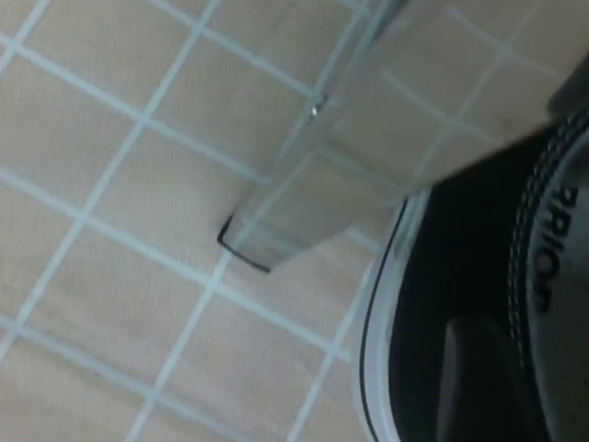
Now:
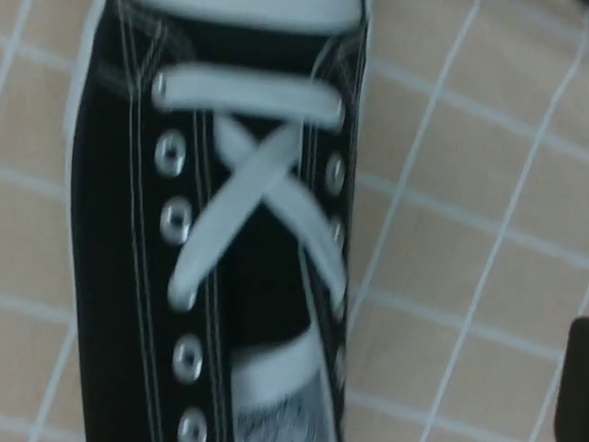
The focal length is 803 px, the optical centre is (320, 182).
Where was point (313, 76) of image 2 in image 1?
out of view
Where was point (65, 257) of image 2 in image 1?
out of view
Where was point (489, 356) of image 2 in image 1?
out of view
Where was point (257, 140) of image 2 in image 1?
out of view
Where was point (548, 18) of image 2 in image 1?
out of view
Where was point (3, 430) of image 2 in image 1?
out of view
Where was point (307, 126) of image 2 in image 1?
out of view
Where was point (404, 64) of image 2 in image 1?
out of view
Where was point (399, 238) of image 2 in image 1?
out of view
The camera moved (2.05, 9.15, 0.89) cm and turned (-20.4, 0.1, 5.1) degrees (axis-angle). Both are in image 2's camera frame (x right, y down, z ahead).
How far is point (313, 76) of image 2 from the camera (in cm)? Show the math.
Same point in image 1: out of view, so can't triangulate
Depth by eye ~ 23.2 cm
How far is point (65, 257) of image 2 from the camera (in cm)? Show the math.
Same point in image 1: out of view, so can't triangulate
Depth by eye ~ 27.7 cm
